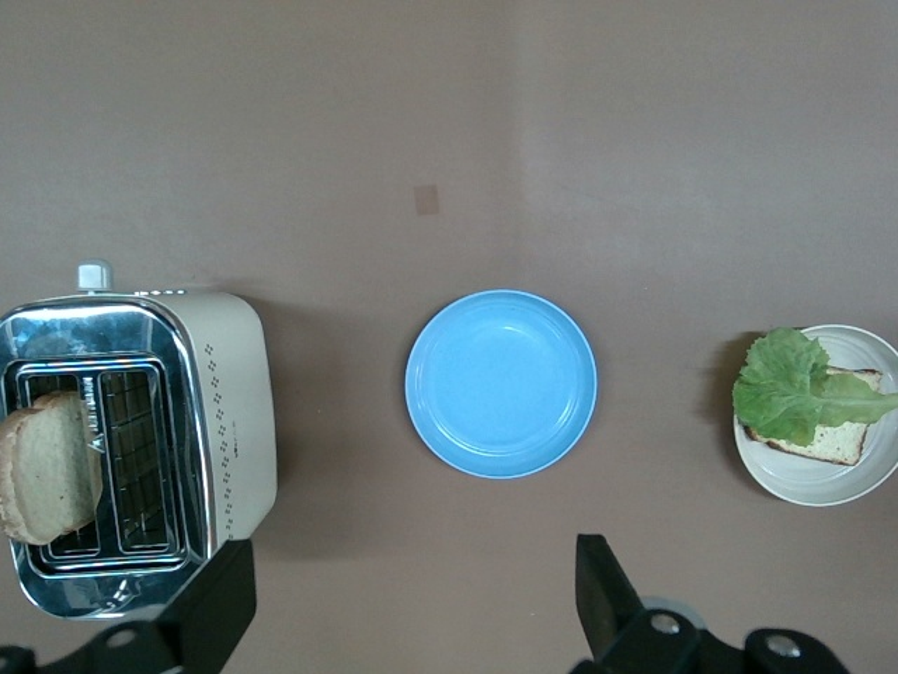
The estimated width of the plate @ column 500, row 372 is 19.9 cm.
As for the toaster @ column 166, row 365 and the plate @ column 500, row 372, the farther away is the plate.
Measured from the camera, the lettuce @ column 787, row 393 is 55.5 cm away.
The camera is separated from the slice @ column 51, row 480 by 38.5 cm.
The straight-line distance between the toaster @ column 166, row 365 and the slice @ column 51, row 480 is 11.4 cm.
